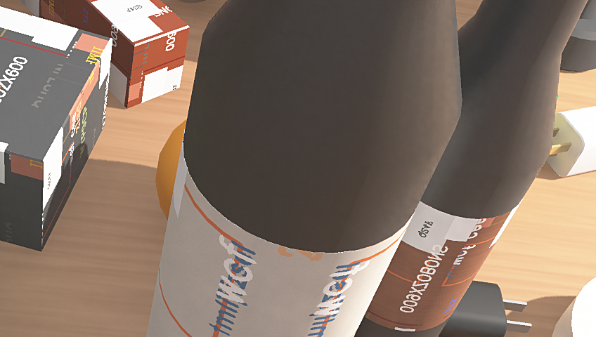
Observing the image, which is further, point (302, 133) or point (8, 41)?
point (8, 41)

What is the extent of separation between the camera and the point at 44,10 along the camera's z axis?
1.663 feet

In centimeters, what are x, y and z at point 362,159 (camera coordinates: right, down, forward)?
(1.6, -0.2, 21.8)

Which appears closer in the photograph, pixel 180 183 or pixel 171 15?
pixel 180 183

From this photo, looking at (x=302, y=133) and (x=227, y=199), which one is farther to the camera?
(x=227, y=199)

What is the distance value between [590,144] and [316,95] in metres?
0.339

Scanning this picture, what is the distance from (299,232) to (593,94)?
0.419 metres

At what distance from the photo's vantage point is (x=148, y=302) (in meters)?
0.397

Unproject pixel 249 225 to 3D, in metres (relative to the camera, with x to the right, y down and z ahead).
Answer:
(-0.013, 0.016, 0.240)

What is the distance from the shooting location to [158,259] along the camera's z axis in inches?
16.37

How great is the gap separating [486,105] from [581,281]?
217 mm

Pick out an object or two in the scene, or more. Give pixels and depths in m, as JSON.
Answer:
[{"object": "charger", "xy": [483, 314], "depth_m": 0.415}]

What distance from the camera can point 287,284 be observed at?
25.4 cm

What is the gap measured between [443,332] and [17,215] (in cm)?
20.5

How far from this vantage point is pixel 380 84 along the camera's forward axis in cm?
21.1

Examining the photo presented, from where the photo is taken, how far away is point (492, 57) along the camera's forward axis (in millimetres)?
285

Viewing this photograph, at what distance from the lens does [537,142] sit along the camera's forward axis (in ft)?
0.991

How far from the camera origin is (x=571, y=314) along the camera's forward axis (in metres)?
0.420
